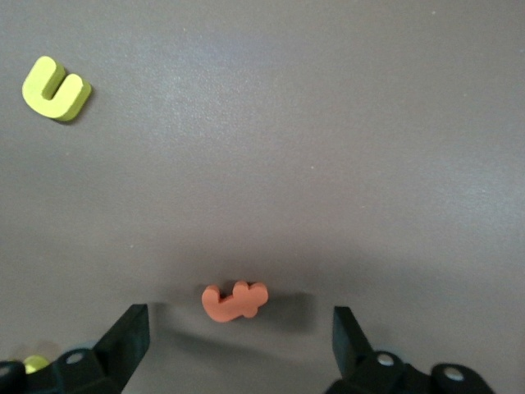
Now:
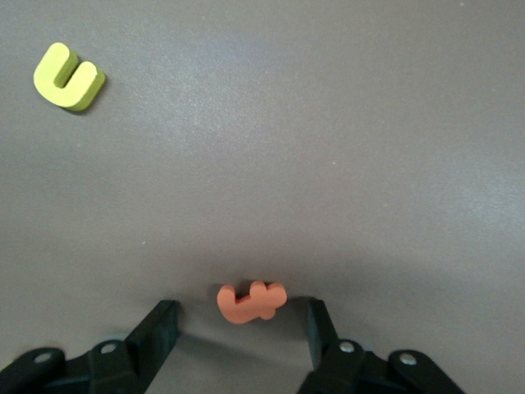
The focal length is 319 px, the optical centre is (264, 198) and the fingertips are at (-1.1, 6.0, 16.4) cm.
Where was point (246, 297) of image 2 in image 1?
[229, 297]
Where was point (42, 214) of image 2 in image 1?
[33, 220]
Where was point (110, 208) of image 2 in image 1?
[98, 213]
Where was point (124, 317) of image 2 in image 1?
[113, 315]
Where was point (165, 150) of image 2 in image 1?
[150, 157]
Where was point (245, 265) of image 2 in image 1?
[231, 266]
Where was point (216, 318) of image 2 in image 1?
[201, 316]
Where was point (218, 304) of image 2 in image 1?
[203, 304]
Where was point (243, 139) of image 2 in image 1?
[224, 146]
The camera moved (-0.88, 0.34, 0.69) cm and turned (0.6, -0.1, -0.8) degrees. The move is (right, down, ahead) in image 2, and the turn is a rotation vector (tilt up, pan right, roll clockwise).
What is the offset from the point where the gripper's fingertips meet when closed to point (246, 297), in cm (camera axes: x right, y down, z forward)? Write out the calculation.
Match in image 1: (229, 297)
Lens distortion: small
Corrected for the turn = (229, 297) rotated by (-0.6, 0.1, 0.8) degrees = (228, 300)
Shift in x = 228 - 246 = -18 px
Pixels from centre = 228 - 264 = -36 px
Depth = (focal length * move right - pixels from centre * move ahead) / shift = (319 * (-0.88) - (-36) * 0.69) / (-18) = (-280.72 - (-24.84)) / (-18) = -255.88 / (-18) = 14.2 cm
Right of the camera = (x - centre x) * depth / focal length = (246 - 264) * 14.2 / 319 = -0.8 cm
Down from the camera = (y - centre y) * depth / focal length = (297 - 198) * 14.2 / 319 = 4.4 cm
From the fingertips = (right, down, depth) - fingertips = (-0.8, 4.4, 14.2) - (-1.1, 6.0, 16.4) = (0.3, -1.6, -2.2) cm
Would the fingertips close on that exact spot? maybe
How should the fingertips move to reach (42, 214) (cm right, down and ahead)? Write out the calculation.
Match in image 1: (33, 220)
Lens distortion: small
Corrected for the turn = (33, 220) rotated by (-0.6, 0.1, 0.8) degrees = (33, 220)
Shift in x = 33 - 42 = -9 px, too small to triangulate
Depth ~ 14.8 cm
Right of the camera ~ -10.5 cm
Down from the camera ~ 0.8 cm
From the fingertips = (right, down, depth) - fingertips = (-10.5, 0.8, 14.8) - (-1.1, 6.0, 16.4) = (-9.4, -5.2, -1.6) cm
Would the fingertips close on that exact spot? no
